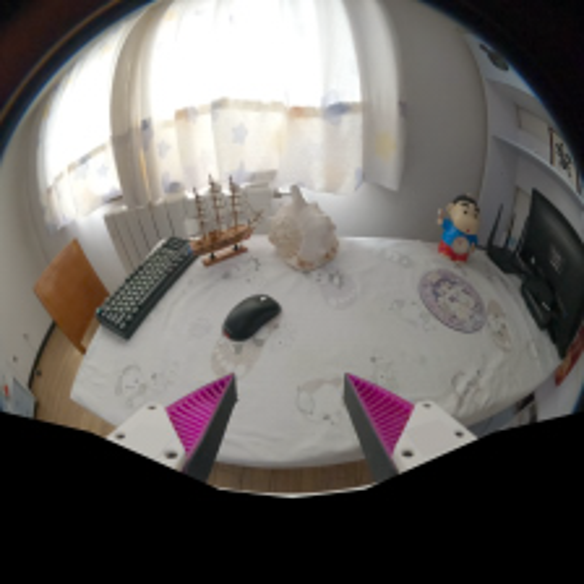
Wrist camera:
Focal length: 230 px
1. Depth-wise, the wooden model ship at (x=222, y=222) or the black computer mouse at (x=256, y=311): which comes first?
The black computer mouse.
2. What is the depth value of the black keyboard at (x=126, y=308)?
16.4 in.
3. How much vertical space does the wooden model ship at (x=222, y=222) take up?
6.9 in.
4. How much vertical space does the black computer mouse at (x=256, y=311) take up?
1.2 in.
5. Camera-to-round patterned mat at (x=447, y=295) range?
19.6 in.
